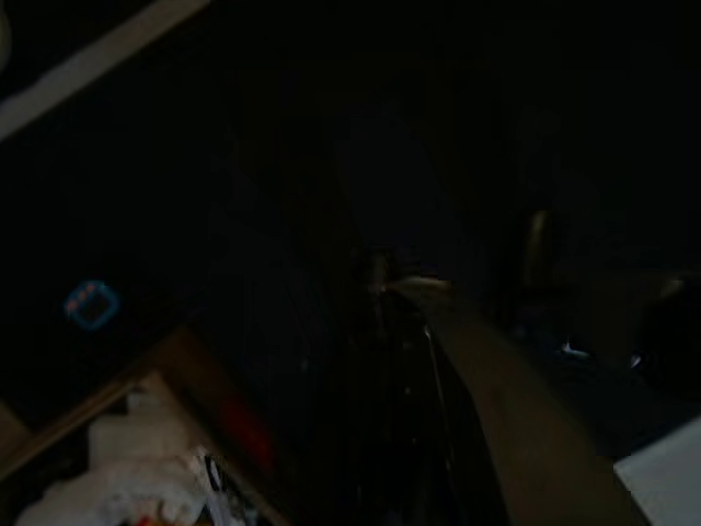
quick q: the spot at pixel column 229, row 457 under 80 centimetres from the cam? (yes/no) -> yes
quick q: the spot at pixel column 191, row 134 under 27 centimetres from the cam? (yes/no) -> no
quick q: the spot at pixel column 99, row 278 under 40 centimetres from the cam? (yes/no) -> no
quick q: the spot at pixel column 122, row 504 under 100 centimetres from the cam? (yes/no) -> yes
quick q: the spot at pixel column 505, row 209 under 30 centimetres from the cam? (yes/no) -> no
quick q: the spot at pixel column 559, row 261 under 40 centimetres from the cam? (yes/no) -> no
